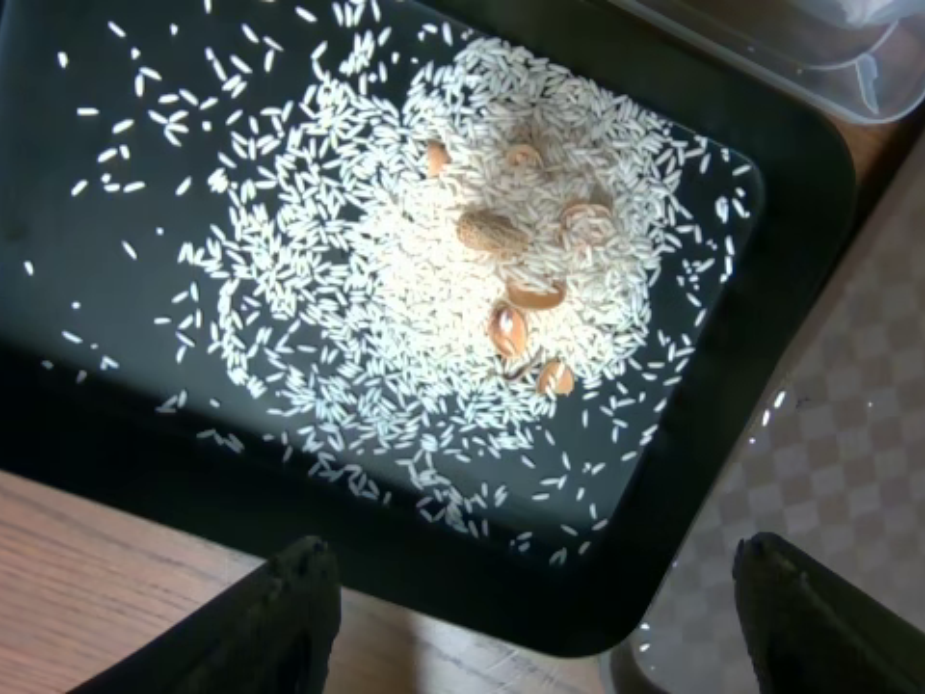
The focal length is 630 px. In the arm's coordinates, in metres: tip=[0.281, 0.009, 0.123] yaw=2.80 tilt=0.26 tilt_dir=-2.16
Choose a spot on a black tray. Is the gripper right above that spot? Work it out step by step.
Black tray: pixel (27, 330)
Spot straight below the gripper: (506, 371)
Gap right in the image ~ -0.164 m
Gap up in the image ~ 0.013 m
Image right, in the arm's axes = (cos(yaw), sin(yaw)) = (cos(2.80), sin(2.80)) = (-0.942, 0.335)
Image up, in the arm's axes = (-sin(yaw), cos(yaw)) = (-0.335, -0.942)
Move = gap right * image right + gap up * image up = -0.164 * (-0.942, 0.335) + 0.013 * (-0.335, -0.942) = (0.150, -0.067) m
Goal = tip + move = (0.281, 0.009) + (0.150, -0.067) = (0.431, -0.058) m
Length of the move = sqrt(0.150**2 + (-0.067)**2) = 0.164 m
Lined up (within 0.02 m)? 0.164 >= 0.02, so no
